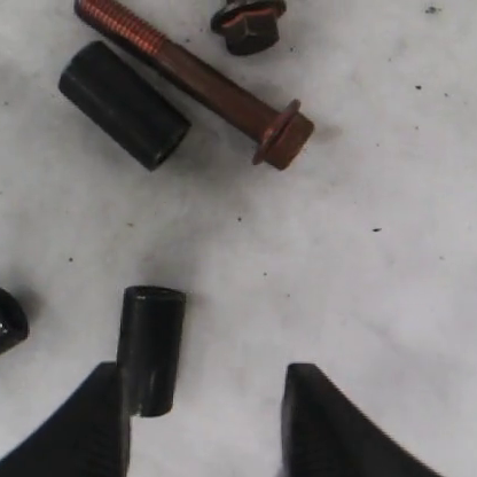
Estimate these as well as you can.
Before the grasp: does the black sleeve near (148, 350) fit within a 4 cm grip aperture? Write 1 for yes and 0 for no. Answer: 1
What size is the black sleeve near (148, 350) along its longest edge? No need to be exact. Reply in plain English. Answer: The longest side of the black sleeve near (148, 350) is approximately 4 cm.
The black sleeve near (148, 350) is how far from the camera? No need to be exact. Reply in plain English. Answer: In camera coordinates, the black sleeve near (148, 350) has a depth of 16 cm.
